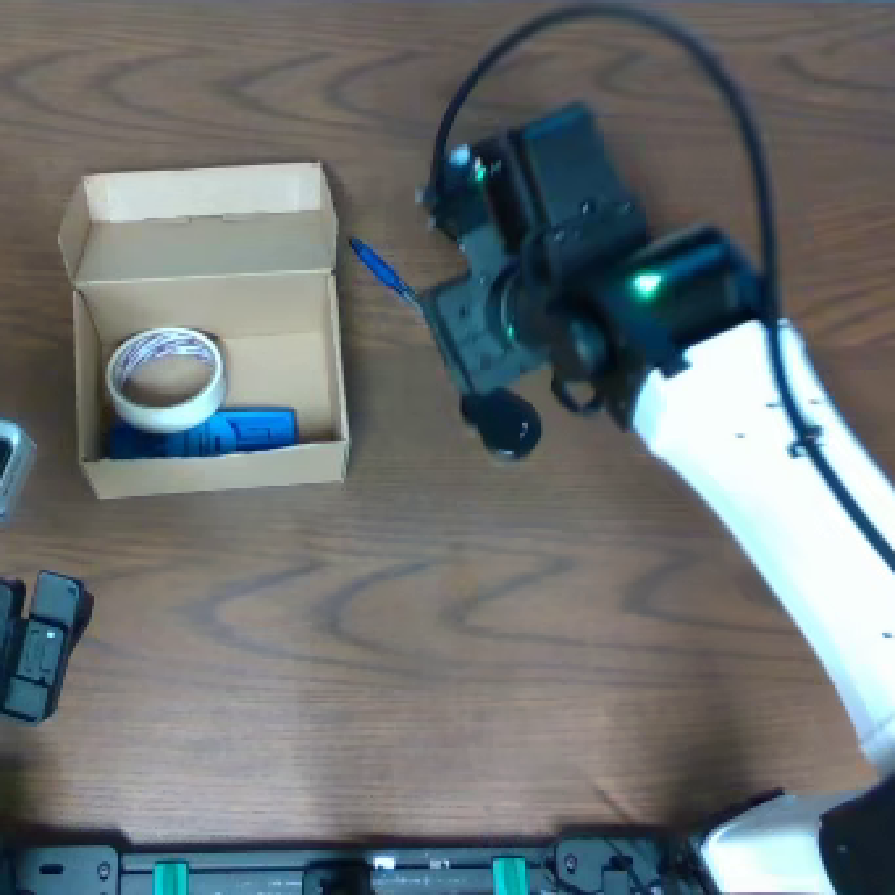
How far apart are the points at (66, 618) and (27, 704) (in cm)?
4.3
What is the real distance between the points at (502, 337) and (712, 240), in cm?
16.7
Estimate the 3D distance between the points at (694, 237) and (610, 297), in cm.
5.4
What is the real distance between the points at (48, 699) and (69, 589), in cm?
5.0
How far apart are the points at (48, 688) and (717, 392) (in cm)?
31.5
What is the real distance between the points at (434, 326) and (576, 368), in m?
0.181
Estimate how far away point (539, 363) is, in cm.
69.7
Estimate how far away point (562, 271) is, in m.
0.563
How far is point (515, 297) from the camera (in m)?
0.638
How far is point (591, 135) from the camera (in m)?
0.561
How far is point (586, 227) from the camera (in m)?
0.564
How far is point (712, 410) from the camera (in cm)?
48.5
